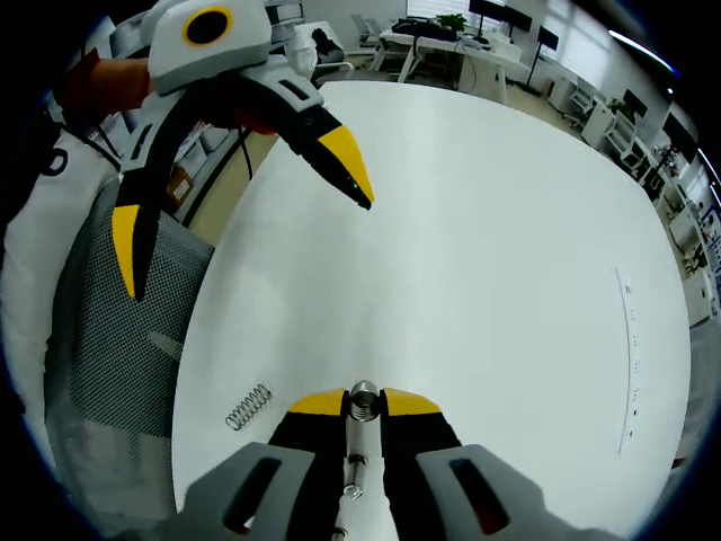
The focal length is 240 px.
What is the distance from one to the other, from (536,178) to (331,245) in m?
0.338

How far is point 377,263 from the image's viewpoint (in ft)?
0.737

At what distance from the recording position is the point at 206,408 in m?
0.166

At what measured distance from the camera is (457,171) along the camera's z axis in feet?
0.918

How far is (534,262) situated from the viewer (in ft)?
0.728

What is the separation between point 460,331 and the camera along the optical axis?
0.640ft

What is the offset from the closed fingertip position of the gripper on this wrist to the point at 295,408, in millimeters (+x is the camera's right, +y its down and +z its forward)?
(-31, -11, -45)

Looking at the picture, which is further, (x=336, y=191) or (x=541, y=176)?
(x=541, y=176)

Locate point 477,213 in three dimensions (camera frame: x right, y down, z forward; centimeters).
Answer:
(13.1, -7.6, 24.9)

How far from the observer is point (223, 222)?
1.213 metres

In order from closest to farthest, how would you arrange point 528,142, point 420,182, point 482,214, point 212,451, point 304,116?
point 304,116 < point 212,451 < point 482,214 < point 420,182 < point 528,142

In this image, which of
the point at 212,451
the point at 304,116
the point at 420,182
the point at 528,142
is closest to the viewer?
the point at 304,116

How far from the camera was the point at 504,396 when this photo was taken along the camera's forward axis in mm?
168

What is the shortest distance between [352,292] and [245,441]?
0.570 ft

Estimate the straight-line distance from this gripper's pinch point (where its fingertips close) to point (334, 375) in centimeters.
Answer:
6.7

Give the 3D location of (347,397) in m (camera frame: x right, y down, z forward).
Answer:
(-0.008, 0.056, 0.102)

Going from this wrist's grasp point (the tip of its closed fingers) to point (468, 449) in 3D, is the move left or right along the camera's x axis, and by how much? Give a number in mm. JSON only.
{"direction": "right", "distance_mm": 26}

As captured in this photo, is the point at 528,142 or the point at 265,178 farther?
the point at 528,142

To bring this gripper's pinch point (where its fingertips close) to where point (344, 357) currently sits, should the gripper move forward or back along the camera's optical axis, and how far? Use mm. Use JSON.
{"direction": "forward", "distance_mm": 64}

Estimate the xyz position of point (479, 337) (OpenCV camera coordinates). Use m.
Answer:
(0.103, 0.053, 0.192)

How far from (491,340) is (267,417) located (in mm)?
210

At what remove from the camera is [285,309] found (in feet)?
0.681

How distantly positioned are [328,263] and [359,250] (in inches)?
1.30

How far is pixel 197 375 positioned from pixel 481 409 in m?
0.269

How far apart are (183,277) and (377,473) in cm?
28.5

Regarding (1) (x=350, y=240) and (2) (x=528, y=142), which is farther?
(2) (x=528, y=142)

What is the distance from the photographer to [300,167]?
28.8cm
